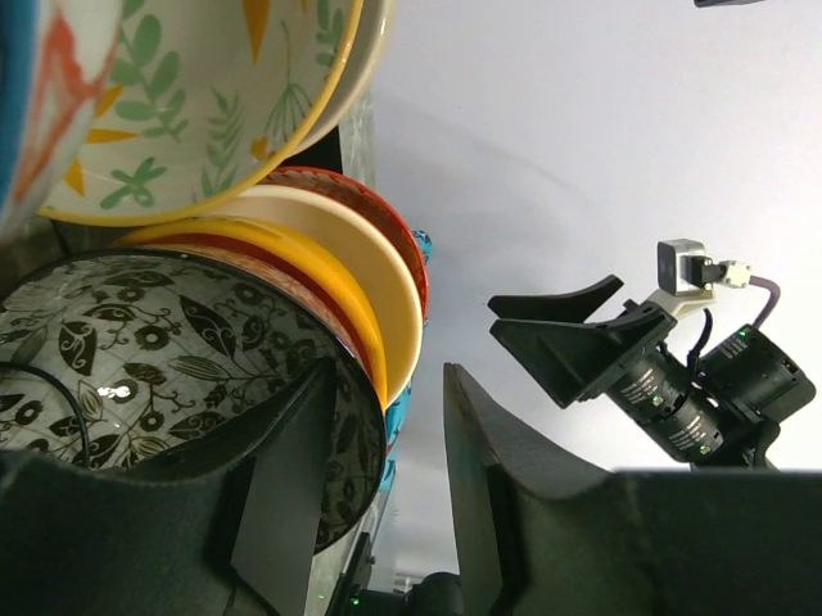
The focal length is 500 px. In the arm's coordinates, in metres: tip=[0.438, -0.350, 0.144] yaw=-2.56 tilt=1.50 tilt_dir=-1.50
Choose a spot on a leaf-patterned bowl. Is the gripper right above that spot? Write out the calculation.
Leaf-patterned bowl: pixel (221, 84)
Going straight down, the gripper lands at: (68, 369)
Error right in the image ≈ -0.031 m (measured in the arm's xy plane; from this camera angle, the point appears right of the landing spot)
Error up in the image ≈ 0.079 m
Image right, in the arm's axes = (cos(yaw), sin(yaw)) = (cos(-2.56), sin(-2.56)) = (-0.836, -0.549)
Image up, in the arm's axes = (-sin(yaw), cos(yaw)) = (0.549, -0.836)
Move = error right · image right + error up · image up = -0.031 · (-0.836, -0.549) + 0.079 · (0.549, -0.836) = (0.069, -0.049) m
Target = tip + move = (0.438, -0.350) + (0.069, -0.049) = (0.507, -0.399) m
Length of the move = √(0.069² + (-0.049)²) = 0.085 m
Lined up (within 0.02 m)? 0.085 ≥ 0.02, so no
